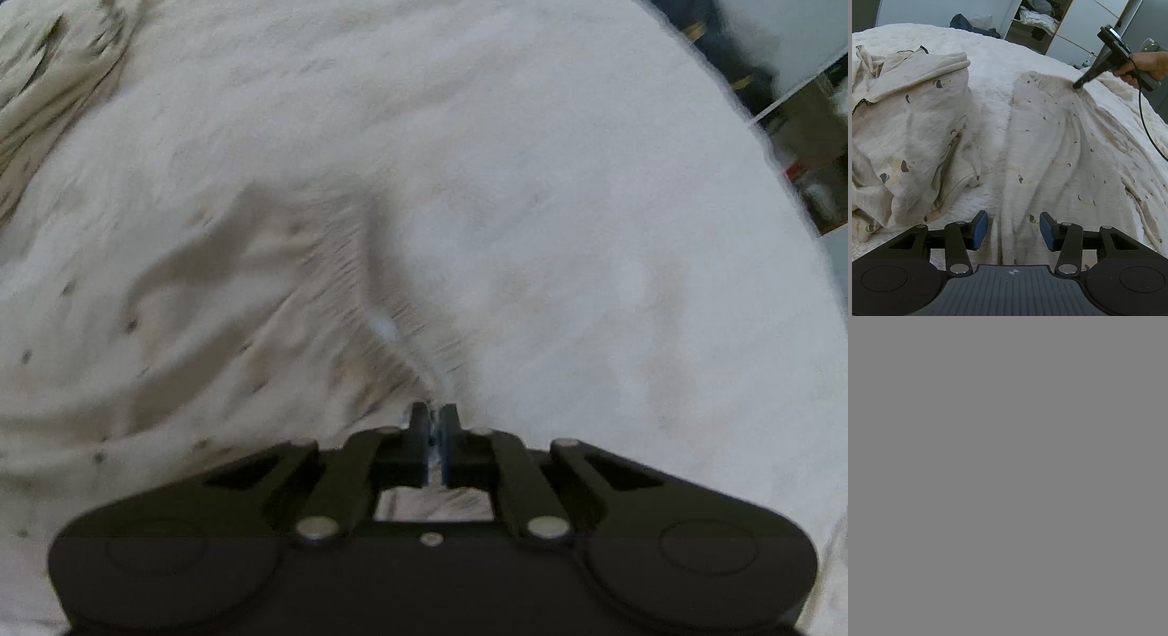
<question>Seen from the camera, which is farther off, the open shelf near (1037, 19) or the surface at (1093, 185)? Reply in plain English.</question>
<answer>Looks like the open shelf near (1037, 19).</answer>
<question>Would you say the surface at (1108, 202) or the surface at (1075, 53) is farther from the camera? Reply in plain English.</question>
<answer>the surface at (1075, 53)</answer>
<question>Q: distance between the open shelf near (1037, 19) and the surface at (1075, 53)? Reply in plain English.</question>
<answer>Estimated: 52.5 cm.</answer>
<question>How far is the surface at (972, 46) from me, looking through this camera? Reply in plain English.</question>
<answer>Maybe 57.4 cm.</answer>
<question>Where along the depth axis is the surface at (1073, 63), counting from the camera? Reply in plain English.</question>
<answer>Approximately 166.1 cm.</answer>
